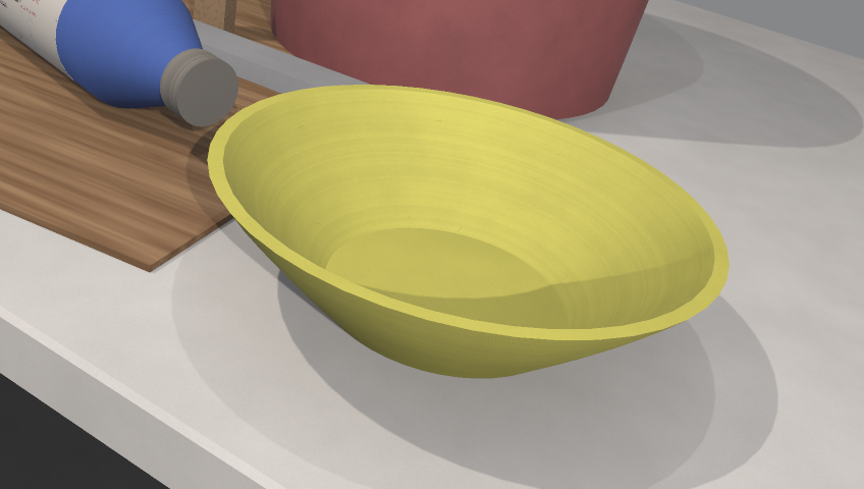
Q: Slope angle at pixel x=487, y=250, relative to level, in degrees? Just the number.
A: 0
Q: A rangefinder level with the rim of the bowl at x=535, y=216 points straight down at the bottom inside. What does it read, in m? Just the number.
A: 0.045
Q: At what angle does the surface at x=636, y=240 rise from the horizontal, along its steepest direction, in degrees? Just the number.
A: 49
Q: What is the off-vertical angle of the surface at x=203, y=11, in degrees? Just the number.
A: 0
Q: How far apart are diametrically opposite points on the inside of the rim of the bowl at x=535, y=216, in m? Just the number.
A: 0.170
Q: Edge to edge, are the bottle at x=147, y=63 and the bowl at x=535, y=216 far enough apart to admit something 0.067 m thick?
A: no
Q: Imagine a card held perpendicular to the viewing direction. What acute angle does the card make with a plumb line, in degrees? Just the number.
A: 29
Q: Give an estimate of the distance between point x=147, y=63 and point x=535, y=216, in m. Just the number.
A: 0.175
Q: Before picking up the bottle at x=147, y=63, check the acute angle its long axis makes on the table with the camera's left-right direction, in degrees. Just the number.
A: 44
